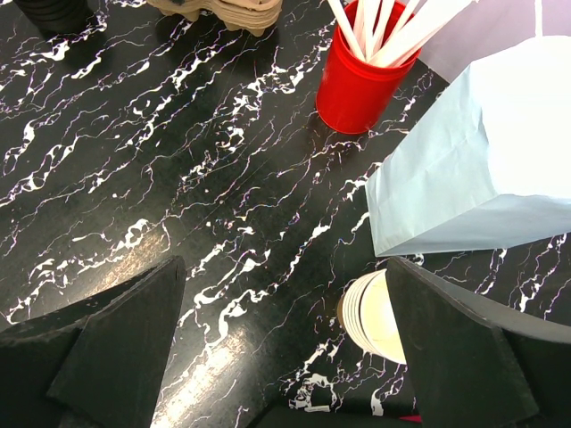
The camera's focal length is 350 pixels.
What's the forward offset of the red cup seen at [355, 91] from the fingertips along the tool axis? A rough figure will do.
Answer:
33 centimetres
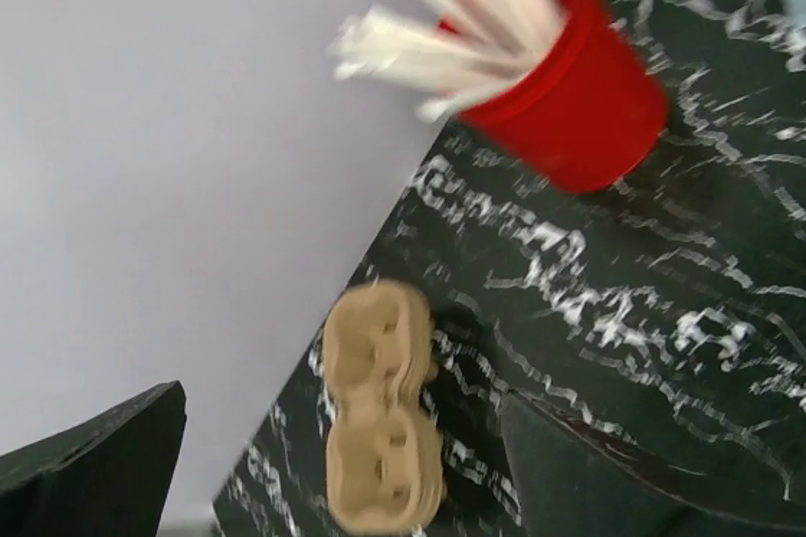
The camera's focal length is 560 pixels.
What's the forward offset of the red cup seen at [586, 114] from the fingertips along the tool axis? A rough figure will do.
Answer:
27 centimetres
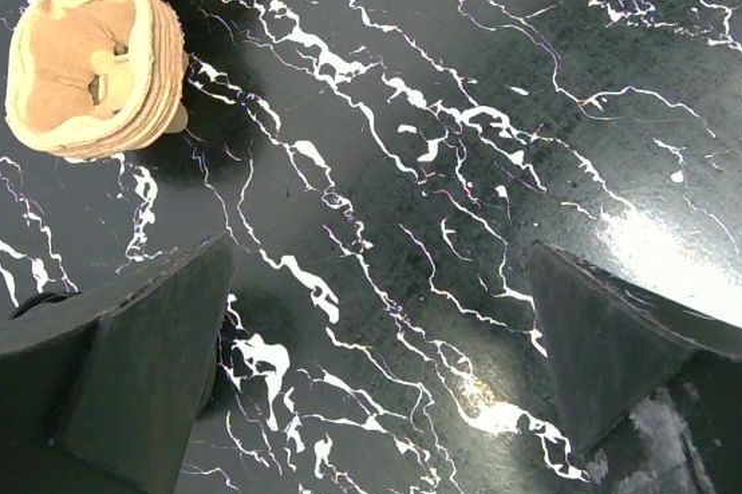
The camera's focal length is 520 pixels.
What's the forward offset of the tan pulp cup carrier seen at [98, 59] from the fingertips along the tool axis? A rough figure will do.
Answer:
21 centimetres
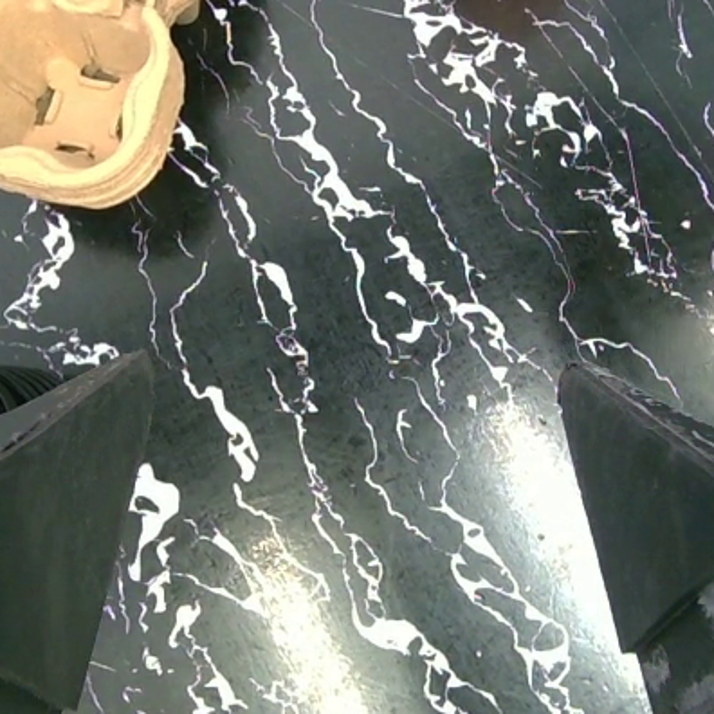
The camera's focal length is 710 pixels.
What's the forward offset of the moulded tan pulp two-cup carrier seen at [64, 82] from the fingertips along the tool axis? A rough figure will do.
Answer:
25 centimetres
